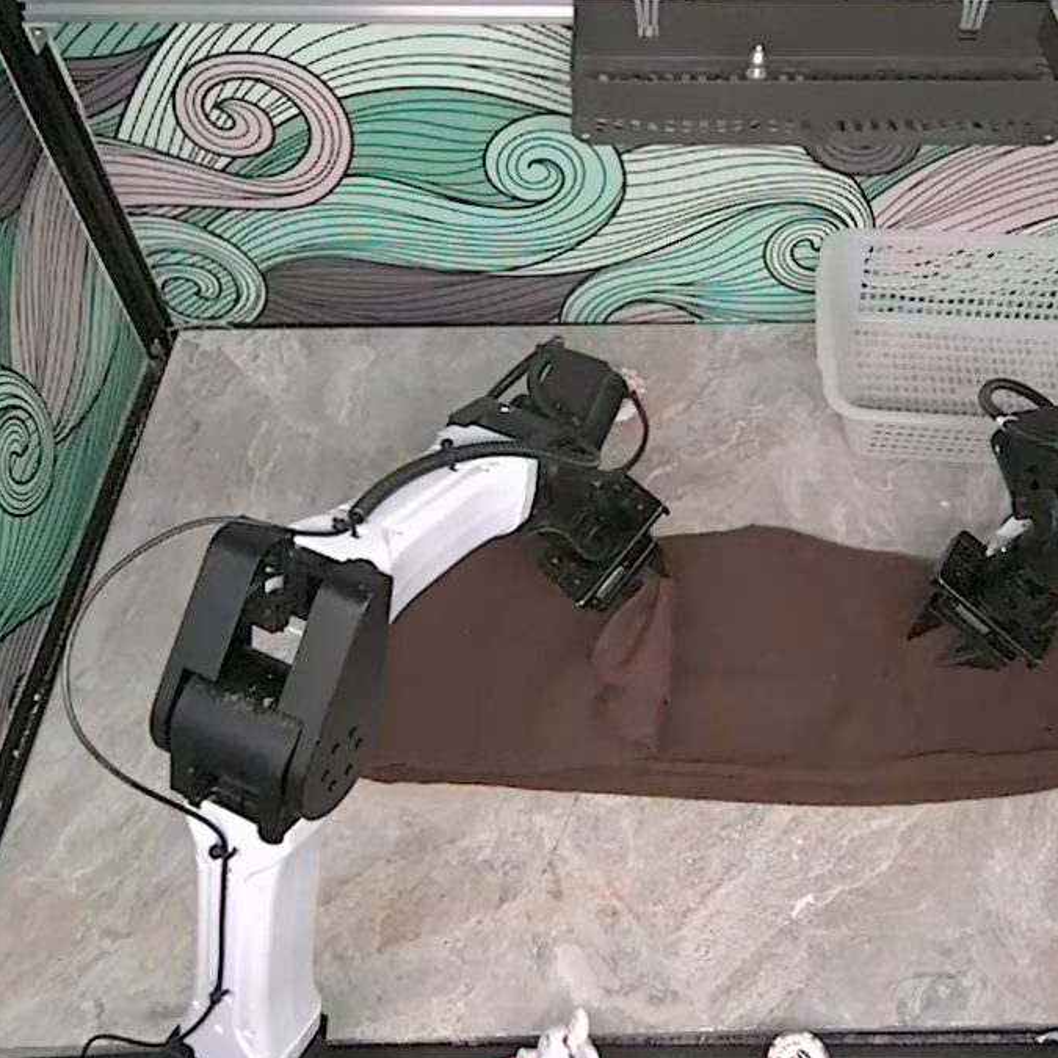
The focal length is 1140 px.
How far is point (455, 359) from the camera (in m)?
1.222
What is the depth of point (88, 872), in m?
0.871
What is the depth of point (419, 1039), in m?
0.797
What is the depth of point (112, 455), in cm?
119.4
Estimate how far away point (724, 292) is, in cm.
125.0
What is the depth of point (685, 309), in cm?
128.5
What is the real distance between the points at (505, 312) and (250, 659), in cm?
74.7
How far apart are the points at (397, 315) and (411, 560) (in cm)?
70.9
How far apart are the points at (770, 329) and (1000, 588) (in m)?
0.486
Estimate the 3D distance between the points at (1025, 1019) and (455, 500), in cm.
55.5
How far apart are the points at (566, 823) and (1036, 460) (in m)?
0.453
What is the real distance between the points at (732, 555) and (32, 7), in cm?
77.8
